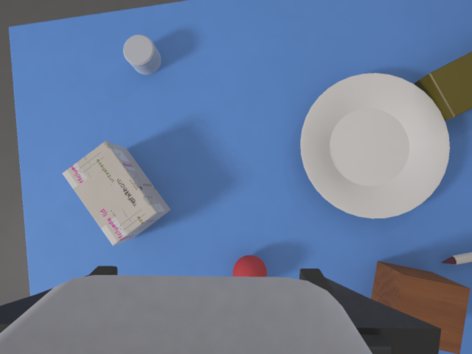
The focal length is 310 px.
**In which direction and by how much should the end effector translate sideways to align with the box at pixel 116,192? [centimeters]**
Something like 9.4 cm to the left.

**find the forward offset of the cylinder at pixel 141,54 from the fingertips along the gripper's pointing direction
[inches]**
Roughly 7.3 in ahead of the tips.

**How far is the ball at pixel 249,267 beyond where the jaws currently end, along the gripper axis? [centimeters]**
About 13.9 cm.

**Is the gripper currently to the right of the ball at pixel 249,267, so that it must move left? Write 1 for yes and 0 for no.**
0

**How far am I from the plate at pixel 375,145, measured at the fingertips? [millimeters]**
It's 243 mm.

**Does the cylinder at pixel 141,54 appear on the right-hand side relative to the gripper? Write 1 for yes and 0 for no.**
0

